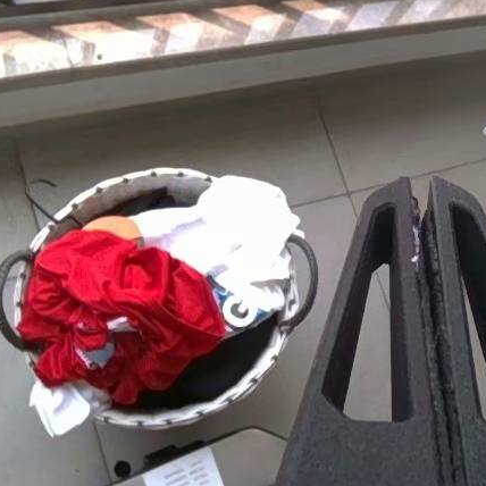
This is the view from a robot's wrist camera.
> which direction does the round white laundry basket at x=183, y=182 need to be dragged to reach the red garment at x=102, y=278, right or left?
left
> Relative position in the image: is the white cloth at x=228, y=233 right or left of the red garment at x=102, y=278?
right
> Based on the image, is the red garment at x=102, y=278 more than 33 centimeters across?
Nope.
